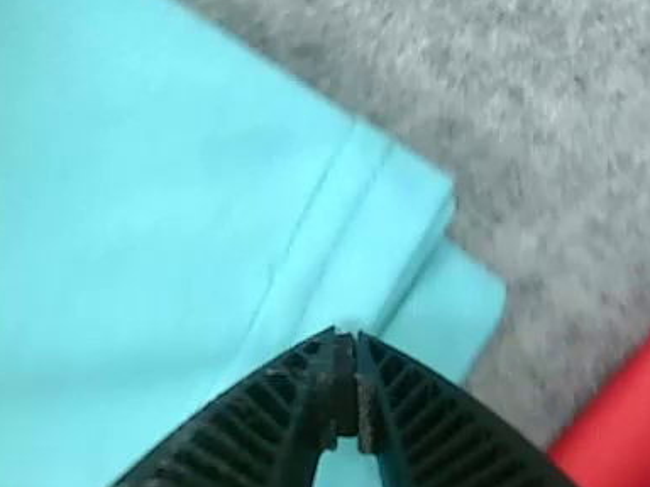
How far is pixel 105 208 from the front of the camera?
5.34 inches

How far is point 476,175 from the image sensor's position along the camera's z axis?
0.146m

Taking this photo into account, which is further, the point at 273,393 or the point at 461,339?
the point at 461,339

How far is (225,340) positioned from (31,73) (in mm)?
55

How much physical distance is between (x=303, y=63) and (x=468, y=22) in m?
0.031

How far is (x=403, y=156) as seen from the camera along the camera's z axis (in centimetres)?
13.3

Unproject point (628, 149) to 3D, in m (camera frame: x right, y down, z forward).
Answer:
(0.059, -0.018, 0.146)

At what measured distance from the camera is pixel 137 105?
132mm

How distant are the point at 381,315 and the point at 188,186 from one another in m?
0.041

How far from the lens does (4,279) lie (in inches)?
5.41

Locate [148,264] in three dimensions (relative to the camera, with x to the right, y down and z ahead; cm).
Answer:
(-3.0, 0.4, 13.7)

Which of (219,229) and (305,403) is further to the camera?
(219,229)

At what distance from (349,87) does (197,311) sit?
49 millimetres

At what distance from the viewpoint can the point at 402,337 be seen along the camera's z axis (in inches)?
5.69

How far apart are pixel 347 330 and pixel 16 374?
0.058m

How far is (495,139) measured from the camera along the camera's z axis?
0.473 feet

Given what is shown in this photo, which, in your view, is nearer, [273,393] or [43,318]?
[273,393]

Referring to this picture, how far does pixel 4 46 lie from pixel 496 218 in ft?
0.297

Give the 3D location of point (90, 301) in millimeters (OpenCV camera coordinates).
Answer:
(-40, 10, 138)

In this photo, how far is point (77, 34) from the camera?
0.130 m

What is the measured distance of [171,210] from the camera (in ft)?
0.445
